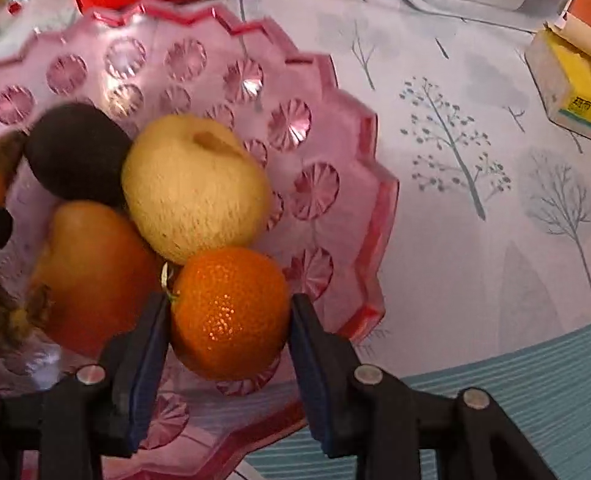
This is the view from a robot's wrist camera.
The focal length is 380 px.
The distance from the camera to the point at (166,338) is 104 millimeters.
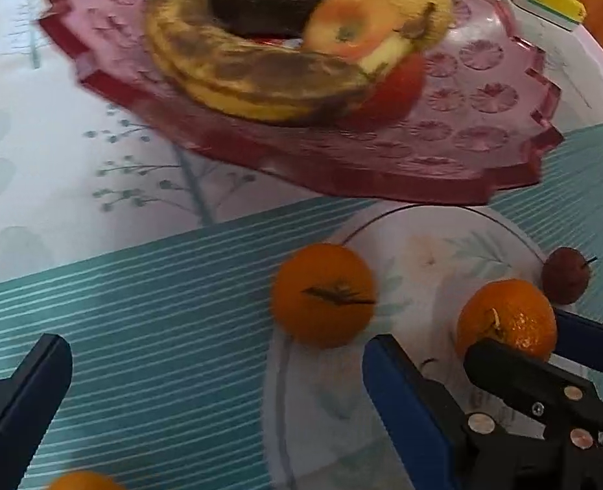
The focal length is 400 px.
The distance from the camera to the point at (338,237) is 184 millimeters.
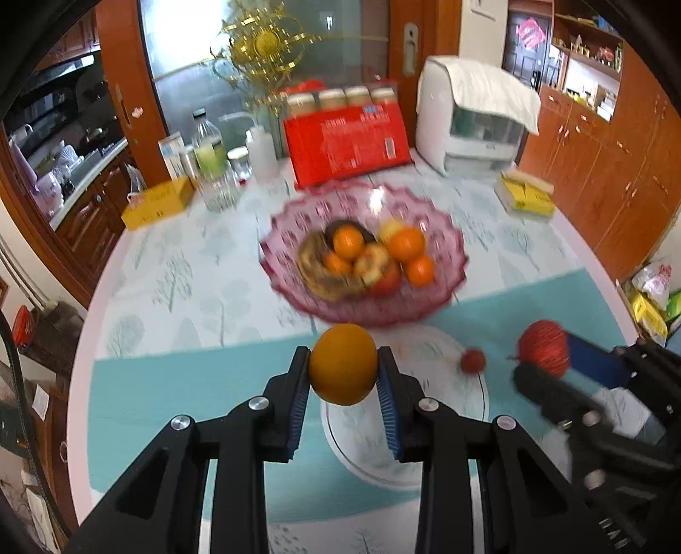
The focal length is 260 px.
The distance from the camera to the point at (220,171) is 522 millimeters.
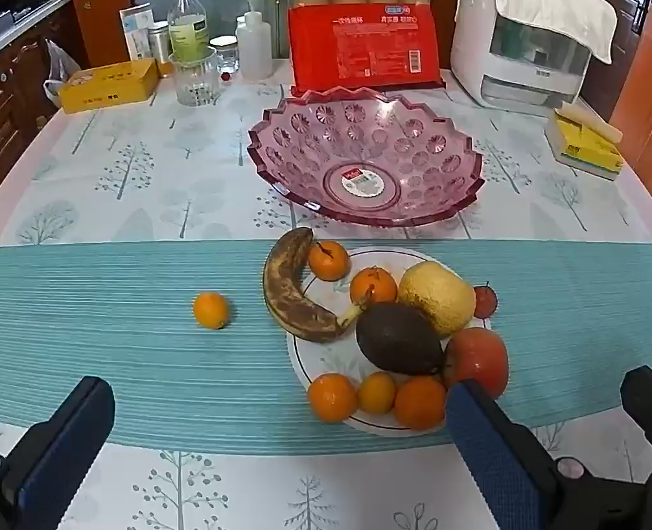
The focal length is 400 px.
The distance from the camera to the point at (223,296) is 357 millimeters.
